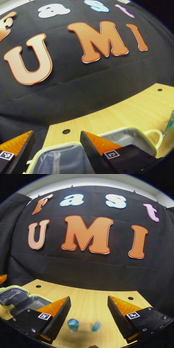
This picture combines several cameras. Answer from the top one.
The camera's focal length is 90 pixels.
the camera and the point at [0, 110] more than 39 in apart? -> no
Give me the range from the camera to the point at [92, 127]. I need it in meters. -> Estimated at 0.489 m.
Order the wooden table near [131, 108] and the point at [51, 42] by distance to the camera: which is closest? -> The point at [51, 42] sits closer.
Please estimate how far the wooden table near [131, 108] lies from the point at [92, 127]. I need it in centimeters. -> approx 31.0 cm
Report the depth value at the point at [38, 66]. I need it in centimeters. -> Somewhere near 46.6 cm.
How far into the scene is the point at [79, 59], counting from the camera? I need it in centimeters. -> Roughly 52.4 cm.
